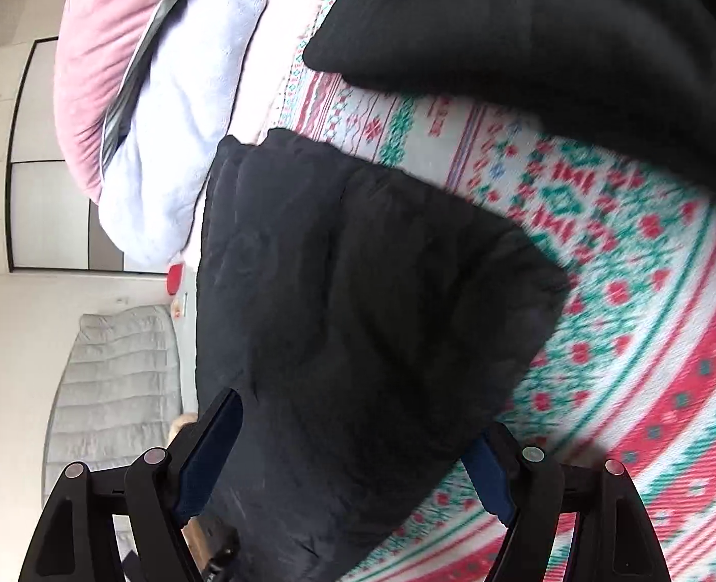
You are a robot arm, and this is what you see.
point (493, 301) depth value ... 9.0 cm
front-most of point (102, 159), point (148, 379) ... Point (102, 159)
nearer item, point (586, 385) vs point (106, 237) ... Point (586, 385)
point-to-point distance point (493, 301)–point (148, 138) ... 47.1 cm
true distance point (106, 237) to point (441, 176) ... 224.1 cm
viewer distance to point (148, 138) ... 33.5 cm
